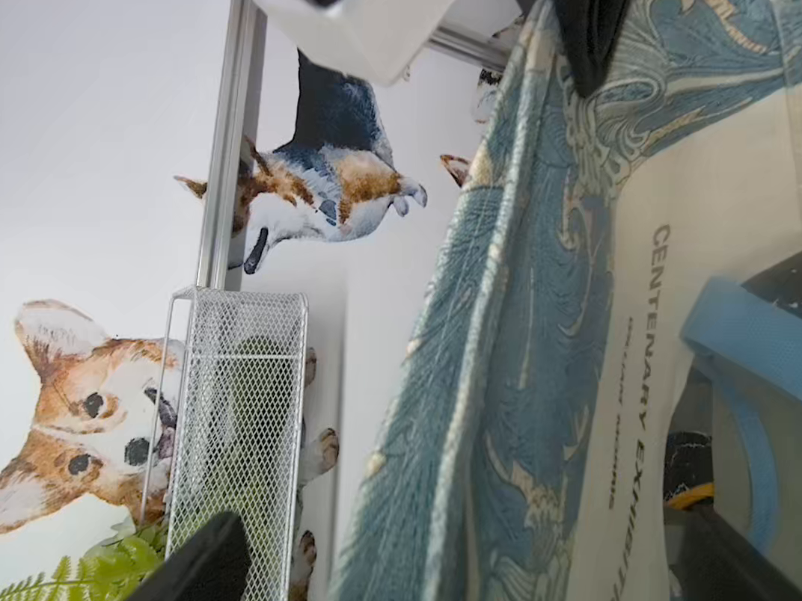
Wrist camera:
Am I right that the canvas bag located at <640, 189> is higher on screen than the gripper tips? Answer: Yes.
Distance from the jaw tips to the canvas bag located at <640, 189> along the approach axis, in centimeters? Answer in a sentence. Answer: In the gripper's forward direction, the gap from the tips to the canvas bag located at <640, 189> measures 14.0 centimeters.
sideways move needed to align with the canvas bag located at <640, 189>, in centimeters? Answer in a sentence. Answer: Measured left/right from the fingertips, the canvas bag located at <640, 189> sits 7.4 centimeters to the right.
